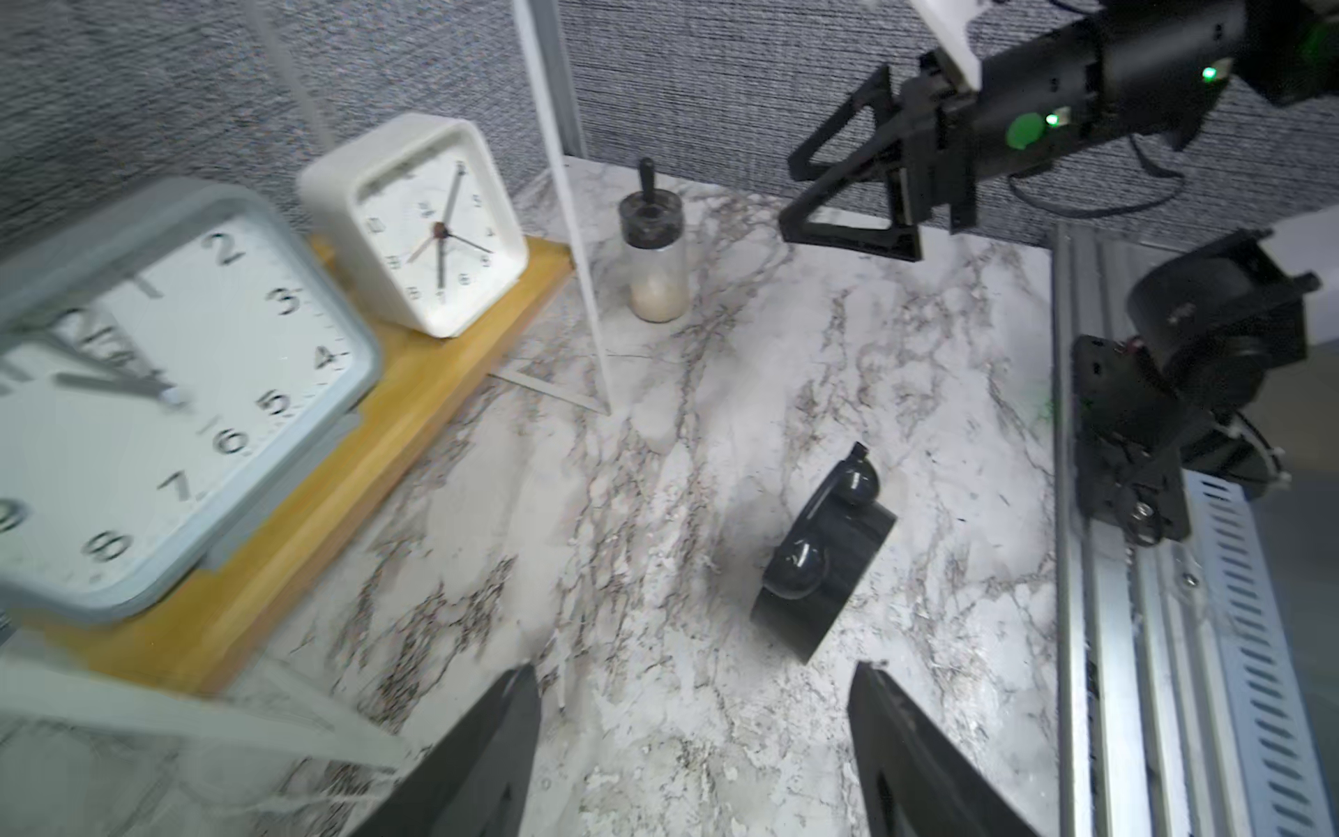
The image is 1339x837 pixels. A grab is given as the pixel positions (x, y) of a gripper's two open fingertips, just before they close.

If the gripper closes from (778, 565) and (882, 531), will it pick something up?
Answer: No

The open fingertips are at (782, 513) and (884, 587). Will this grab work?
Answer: Yes

